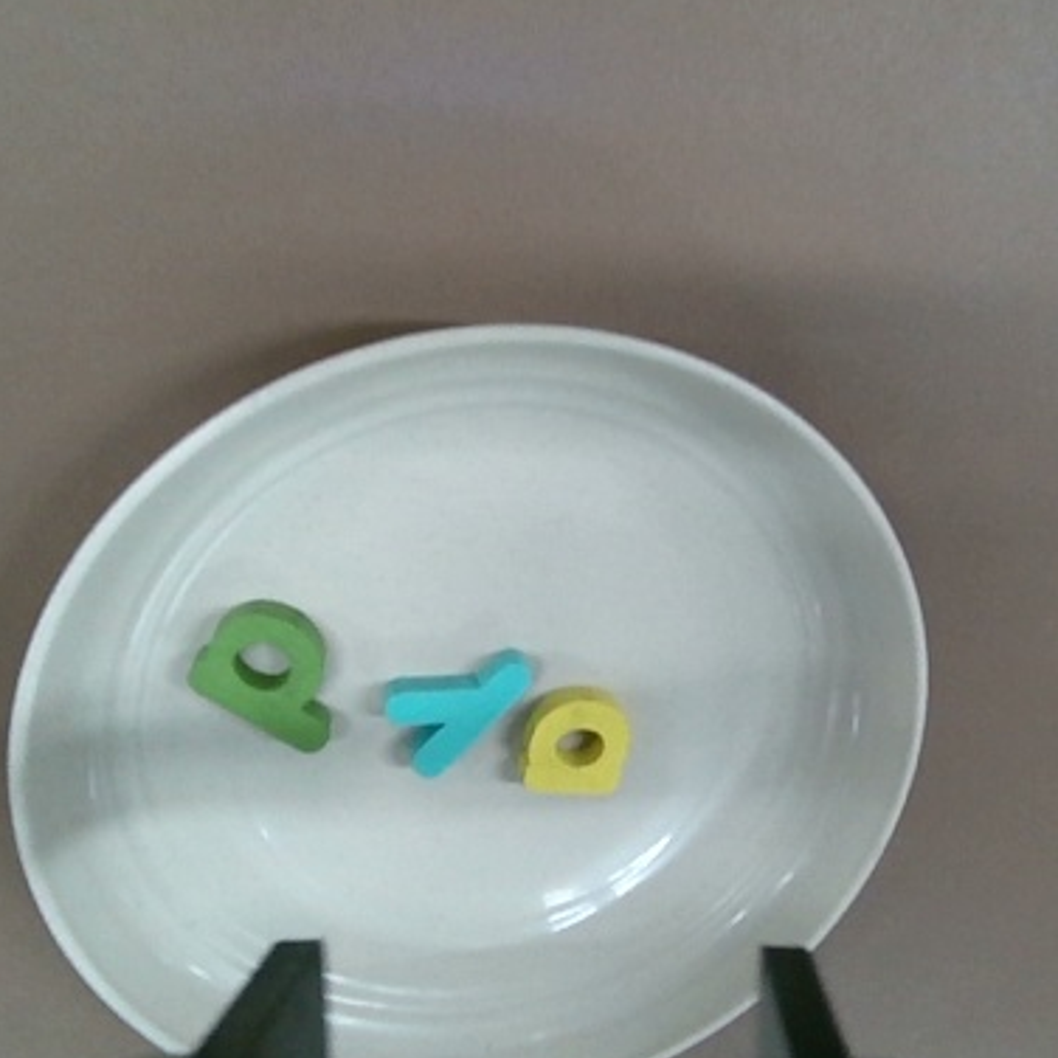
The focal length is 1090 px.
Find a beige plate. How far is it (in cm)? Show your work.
Location: (699, 516)
Edge pixels: (24, 871), (910, 575)
Span in the image = √((910 - 24)² + (871 - 575)²) = 934 px
True span ≈ 19.3 cm
Depth = focal length · true span / span in the image = 1090 · 19.3 / 934 = 22.5 cm
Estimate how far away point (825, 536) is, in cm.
24.1
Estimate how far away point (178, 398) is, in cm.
21.2
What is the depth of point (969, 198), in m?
0.24
